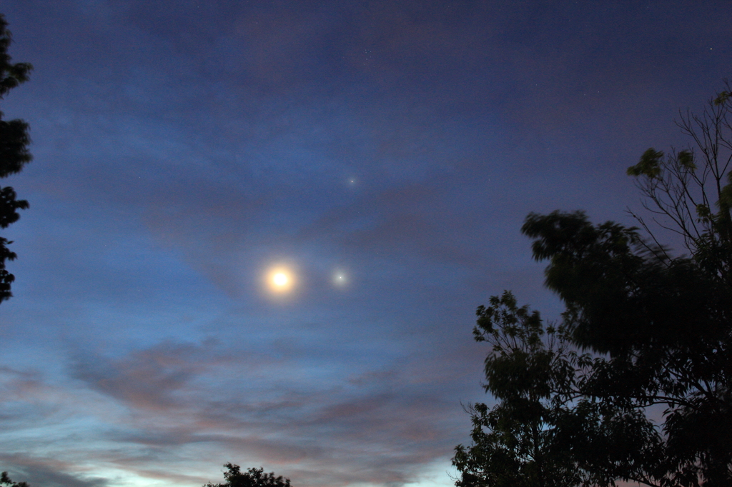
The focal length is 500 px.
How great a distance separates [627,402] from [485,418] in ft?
41.9

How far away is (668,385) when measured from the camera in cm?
1177

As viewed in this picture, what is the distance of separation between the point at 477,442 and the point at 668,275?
51.0 feet

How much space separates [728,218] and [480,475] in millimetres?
17568

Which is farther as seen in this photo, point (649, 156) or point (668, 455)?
point (649, 156)

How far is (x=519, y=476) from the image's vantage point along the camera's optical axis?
21.8 m

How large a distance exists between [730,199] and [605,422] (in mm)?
6744

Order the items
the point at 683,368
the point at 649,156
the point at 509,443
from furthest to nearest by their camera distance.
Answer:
the point at 509,443
the point at 649,156
the point at 683,368

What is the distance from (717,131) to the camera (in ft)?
47.6

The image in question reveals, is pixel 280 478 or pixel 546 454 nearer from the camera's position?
pixel 546 454

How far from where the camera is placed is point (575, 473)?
18.0 meters

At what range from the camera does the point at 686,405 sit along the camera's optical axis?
37.9ft

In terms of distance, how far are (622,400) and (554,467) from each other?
34.4ft

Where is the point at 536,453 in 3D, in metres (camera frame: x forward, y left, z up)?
(20.30, -6.92, -8.54)

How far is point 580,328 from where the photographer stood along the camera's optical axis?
12.6 m

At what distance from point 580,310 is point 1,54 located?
21590 mm

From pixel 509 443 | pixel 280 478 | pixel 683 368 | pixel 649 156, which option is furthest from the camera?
pixel 280 478

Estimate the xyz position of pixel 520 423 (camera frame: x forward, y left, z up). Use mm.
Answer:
(17906, -5512, -6459)

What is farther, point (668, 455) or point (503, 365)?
point (503, 365)

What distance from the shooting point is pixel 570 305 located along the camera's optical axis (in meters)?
13.0

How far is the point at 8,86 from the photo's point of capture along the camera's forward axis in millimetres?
18594

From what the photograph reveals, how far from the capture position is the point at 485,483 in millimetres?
24469

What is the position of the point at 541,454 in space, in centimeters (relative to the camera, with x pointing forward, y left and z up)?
(2023, -710, -854)
